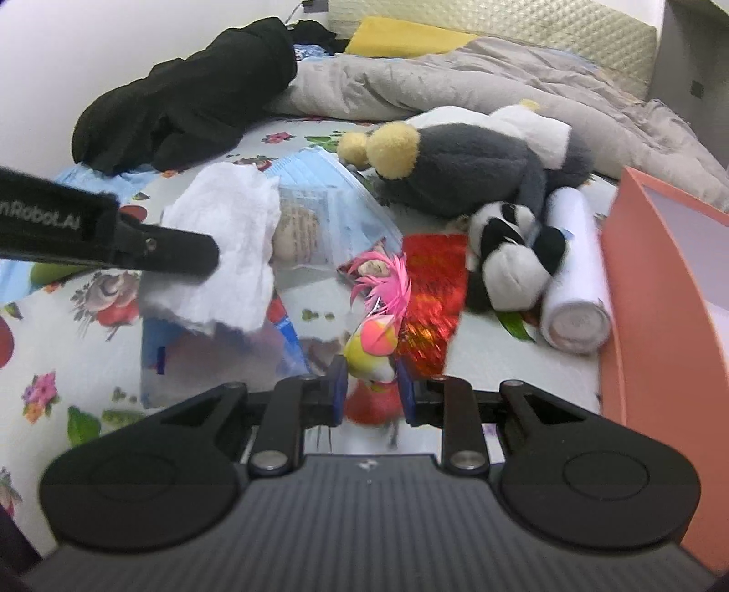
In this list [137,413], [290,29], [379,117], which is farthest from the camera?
[290,29]

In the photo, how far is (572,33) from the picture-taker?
1124mm

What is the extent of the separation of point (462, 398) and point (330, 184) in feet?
0.891

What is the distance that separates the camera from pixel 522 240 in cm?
26.7

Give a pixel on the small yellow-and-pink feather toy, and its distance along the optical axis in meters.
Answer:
[371,346], 0.143 meters

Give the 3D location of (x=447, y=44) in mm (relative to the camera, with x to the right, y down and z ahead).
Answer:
(366, -1128, 1290)

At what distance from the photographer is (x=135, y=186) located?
42.9 cm

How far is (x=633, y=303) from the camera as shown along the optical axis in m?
0.198

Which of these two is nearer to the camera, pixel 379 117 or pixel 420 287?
pixel 420 287

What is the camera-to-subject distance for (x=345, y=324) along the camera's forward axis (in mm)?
261

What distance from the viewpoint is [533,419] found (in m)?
0.067

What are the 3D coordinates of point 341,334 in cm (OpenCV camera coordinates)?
(-2.2, 4.0, 25.3)

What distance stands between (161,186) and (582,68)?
1121 millimetres

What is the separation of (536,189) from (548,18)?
64.67 inches

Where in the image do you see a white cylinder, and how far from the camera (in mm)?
(574, 273), 231 mm

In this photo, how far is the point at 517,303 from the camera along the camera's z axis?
0.827 feet

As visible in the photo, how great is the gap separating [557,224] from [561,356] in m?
0.134

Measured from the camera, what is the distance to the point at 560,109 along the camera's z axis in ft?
1.528
